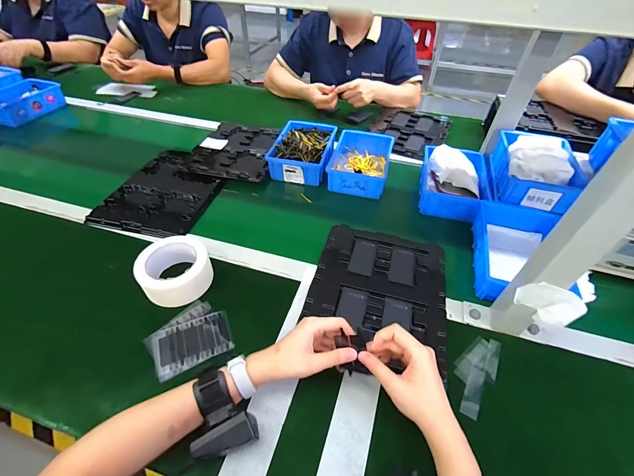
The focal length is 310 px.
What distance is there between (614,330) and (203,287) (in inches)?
29.84

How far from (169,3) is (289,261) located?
3.947ft

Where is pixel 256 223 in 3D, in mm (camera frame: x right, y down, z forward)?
(-153, -37, 770)

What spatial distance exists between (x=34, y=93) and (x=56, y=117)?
0.272 ft

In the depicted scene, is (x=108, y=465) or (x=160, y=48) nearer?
(x=108, y=465)

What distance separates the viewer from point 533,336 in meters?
0.486

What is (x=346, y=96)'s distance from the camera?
93.1cm

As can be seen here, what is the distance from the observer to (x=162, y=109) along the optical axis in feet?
3.320

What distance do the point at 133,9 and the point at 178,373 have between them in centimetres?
140.5

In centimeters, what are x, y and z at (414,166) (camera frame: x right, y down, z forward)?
(25.0, -18.4, 79.2)

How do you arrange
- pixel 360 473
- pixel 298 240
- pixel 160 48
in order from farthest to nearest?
pixel 160 48
pixel 298 240
pixel 360 473

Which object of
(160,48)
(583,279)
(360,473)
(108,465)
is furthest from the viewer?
(160,48)

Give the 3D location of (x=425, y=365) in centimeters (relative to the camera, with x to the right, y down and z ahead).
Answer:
(12.0, 14.0, 33.9)

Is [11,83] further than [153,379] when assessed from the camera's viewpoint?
Yes

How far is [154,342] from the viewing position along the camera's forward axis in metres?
0.463

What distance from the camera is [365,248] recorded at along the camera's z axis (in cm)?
59.6

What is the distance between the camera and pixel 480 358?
0.457 metres

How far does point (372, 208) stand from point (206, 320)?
452 millimetres

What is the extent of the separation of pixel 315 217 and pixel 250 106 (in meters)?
0.510

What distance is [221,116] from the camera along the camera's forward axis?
39.69 inches

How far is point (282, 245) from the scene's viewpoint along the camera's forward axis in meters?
0.786

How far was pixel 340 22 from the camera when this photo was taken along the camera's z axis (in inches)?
39.94

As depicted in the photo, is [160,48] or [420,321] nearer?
[420,321]
